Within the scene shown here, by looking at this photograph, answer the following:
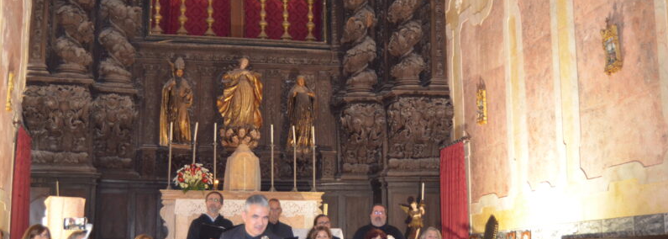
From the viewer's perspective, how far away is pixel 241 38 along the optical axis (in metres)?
18.6

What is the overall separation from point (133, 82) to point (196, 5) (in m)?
2.41

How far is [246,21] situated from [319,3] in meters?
1.62

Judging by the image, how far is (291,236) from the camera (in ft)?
29.9

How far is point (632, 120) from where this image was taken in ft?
37.0

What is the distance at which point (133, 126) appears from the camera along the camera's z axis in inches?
688

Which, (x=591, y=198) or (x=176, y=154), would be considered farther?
(x=176, y=154)

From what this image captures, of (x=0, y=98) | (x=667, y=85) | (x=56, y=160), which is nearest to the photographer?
(x=667, y=85)

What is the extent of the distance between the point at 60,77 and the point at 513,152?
7.99m

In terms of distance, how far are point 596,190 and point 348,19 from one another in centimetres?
778

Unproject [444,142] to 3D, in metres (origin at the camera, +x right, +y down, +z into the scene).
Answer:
(2.11, 0.44, 17.41)

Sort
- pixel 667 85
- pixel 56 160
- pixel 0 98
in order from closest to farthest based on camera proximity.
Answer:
pixel 667 85, pixel 0 98, pixel 56 160

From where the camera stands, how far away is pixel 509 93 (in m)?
14.8

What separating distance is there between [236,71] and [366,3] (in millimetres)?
3138

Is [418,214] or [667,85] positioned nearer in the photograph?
[667,85]

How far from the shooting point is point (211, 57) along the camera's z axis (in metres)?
18.3

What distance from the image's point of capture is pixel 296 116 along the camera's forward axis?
17820 mm

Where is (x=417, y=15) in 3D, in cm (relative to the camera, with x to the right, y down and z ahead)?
(165, -206, 1802)

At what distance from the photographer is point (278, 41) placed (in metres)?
18.6

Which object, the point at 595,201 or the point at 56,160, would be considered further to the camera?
the point at 56,160

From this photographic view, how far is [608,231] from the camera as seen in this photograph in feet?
38.2

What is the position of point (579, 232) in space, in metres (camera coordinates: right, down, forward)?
(3.33, 1.53, 12.35)

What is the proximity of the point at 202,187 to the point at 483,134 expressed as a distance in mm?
4963
